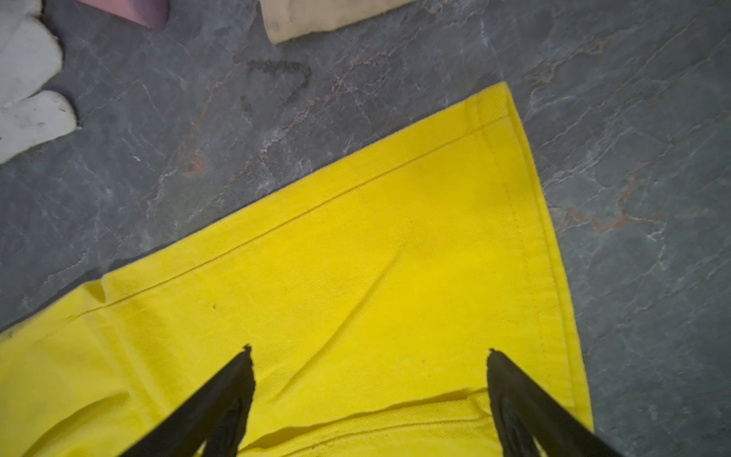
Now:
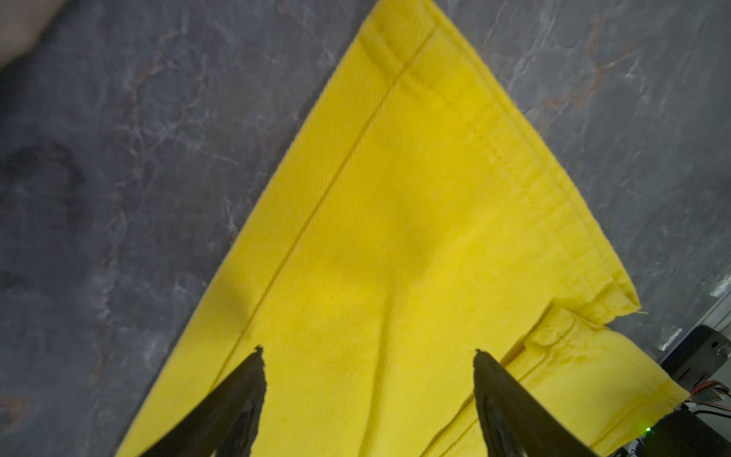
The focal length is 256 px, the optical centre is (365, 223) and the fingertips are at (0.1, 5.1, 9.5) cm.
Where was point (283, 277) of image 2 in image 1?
[349, 196]
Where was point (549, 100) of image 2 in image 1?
[573, 211]
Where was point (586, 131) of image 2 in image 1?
[596, 255]
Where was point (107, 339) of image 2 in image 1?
[254, 164]
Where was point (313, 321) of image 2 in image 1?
[344, 237]
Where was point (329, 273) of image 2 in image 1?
[372, 213]
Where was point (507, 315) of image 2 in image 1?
[465, 354]
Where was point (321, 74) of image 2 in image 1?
[436, 107]
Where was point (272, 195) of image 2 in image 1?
[373, 149]
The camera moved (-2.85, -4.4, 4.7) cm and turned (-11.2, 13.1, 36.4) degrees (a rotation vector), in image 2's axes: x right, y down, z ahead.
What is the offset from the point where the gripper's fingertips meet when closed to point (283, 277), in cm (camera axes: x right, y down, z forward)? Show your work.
Same point in image 1: (349, 196)
Lens distortion: small
Without the rotation = (349, 196) rotated by (11.2, -13.1, -36.4) degrees = (260, 180)
Disparity in y = 180 - 277 = -97 px
Pixels from centre = 180 - 223 = -43 px
Depth = (focal length · move down - pixels from centre · move ahead) / disparity = (256 · (-4.4) - (-43) · 4.7) / (-97) = (-1126.4 - (-202.1)) / (-97) = -924.3 / (-97) = 9.5 cm
Right of the camera = (x - centre x) · depth / focal length = (283 - 365) · 9.5 / 256 = -3.0 cm
Down from the camera = (y - centre y) · depth / focal length = (277 - 223) · 9.5 / 256 = 2.0 cm
From the fingertips = (right, down, depth) - fingertips = (-3.0, 2.0, 9.5) - (0.1, 5.1, 9.5) = (-3.1, -3.1, 0.0) cm
Would closing now pinch that exact spot? no
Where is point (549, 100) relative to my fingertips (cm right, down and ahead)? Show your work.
Same point in image 1: (573, 211)
Lens distortion: small
Without the rotation = (573, 211) rotated by (11.2, -13.1, -36.4) degrees = (446, 70)
Disparity in x = 446 - 549 = -103 px
Pixels from centre = 446 - 365 = 81 px
Depth = (focal length · move right - pixels from centre · move ahead) / disparity = (256 · (-2.85) - 81 · 4.7) / (-103) = (-729.6 - 380.7) / (-103) = -1110.3 / (-103) = 10.8 cm
Right of the camera ≈ 7.7 cm
Down from the camera ≈ -4.9 cm
From the fingertips = (right, down, depth) - fingertips = (7.7, -4.9, 10.8) - (0.1, 5.1, 9.5) = (7.6, -10.0, 1.3) cm
Would closing now pinch that exact spot? no
